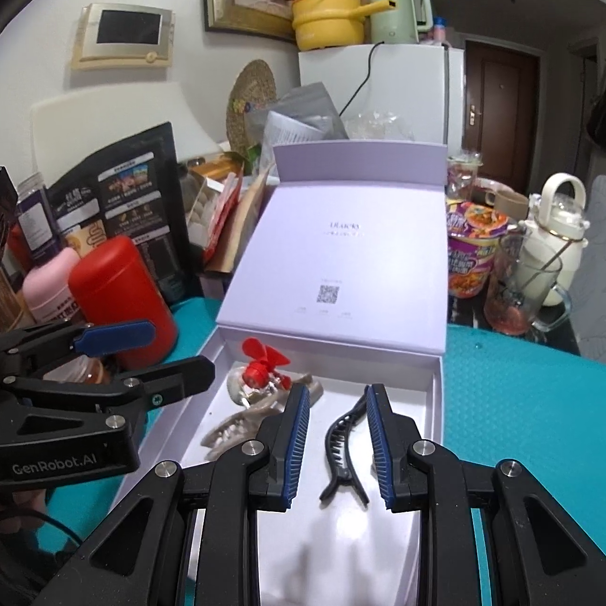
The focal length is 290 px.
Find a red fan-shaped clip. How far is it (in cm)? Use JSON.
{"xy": [266, 358], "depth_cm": 22.9}
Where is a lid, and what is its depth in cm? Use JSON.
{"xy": [345, 259], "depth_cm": 29.0}
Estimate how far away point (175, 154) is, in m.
0.283
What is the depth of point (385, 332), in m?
0.249
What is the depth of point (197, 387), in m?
0.129
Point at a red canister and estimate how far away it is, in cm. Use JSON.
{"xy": [111, 283], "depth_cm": 24.0}
